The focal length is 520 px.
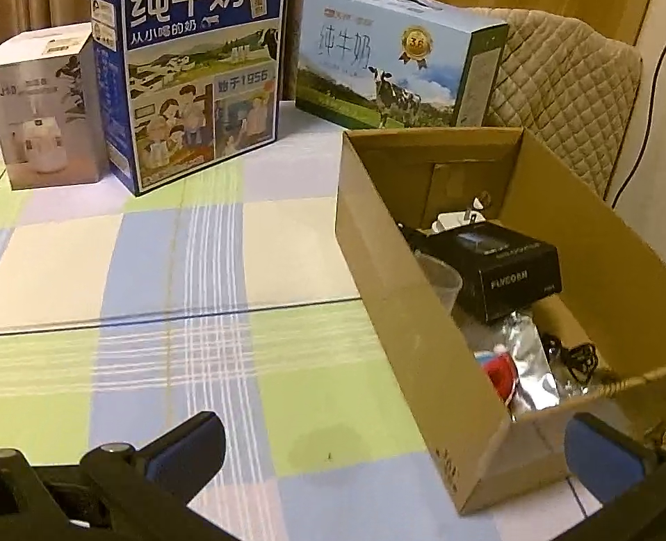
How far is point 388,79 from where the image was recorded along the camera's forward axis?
0.672m

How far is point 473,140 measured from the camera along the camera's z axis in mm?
524

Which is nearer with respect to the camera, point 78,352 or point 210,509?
point 210,509

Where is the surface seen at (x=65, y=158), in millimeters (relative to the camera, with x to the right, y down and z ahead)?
(-343, -142, 588)

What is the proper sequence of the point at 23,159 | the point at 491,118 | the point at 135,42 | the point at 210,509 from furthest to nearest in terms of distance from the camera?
the point at 491,118, the point at 23,159, the point at 135,42, the point at 210,509

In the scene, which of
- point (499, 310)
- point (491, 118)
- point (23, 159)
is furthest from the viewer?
point (491, 118)

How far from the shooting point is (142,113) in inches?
21.41

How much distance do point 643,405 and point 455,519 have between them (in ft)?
0.515

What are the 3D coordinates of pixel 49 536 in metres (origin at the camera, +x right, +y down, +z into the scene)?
(-0.043, 0.037, 0.060)

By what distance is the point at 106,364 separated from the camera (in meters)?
0.423

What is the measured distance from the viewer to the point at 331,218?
0.595 metres

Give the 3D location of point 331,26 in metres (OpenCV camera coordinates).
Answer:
(-0.009, -0.347, 0.685)

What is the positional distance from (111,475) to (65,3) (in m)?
1.627

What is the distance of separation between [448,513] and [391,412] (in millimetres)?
97

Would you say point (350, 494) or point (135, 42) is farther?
point (135, 42)

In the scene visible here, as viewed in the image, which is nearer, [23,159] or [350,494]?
[350,494]

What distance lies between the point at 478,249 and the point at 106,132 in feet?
1.544

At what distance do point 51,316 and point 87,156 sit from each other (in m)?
0.233

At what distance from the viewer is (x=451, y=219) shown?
560 millimetres

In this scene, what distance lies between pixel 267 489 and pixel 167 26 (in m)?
0.465

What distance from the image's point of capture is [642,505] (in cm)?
6.5

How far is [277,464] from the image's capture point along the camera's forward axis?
365 mm

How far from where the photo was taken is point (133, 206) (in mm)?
590
